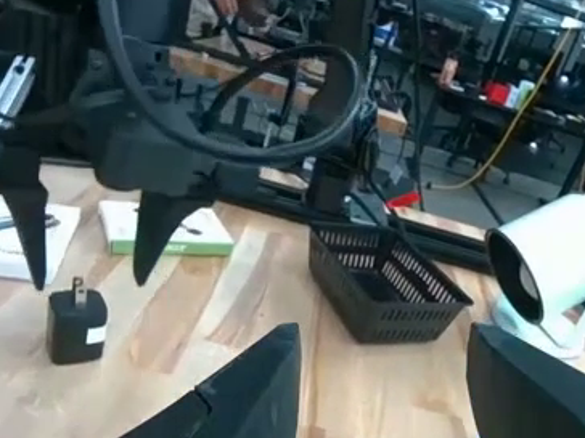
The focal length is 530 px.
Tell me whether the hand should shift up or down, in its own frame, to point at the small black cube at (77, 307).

Down

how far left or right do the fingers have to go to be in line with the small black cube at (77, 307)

Left: 18.1 centimetres

